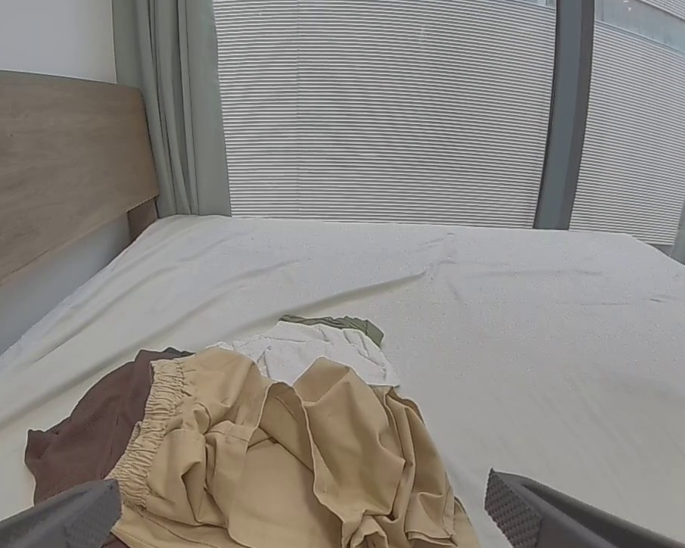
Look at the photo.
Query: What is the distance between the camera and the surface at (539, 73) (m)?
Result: 1.459
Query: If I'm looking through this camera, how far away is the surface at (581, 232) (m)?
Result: 1.503
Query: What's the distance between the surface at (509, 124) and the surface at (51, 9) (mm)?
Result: 1631
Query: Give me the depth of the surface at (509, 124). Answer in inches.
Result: 60.1
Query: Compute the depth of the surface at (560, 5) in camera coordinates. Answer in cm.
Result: 132.9
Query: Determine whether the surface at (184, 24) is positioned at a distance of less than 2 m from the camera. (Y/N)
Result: Y
